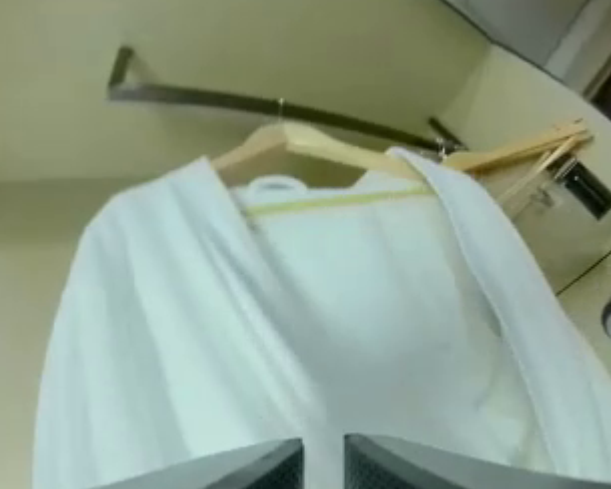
From where the picture was taken, the dark rail at pixel (227, 97) is about 43 cm away.
As for point (443, 39) and point (179, 67), the farther away is point (443, 39).
Comparing point (43, 321) with point (113, 123), the object at greater depth is point (113, 123).
The picture puts point (267, 75) at a depth of 60 cm.
The real-world distance between point (425, 61) and point (43, 321) is approximately 95 cm.
From where the picture was taken, point (425, 61) is about 68 cm away.
The scene depth at point (485, 175) is 55 cm.
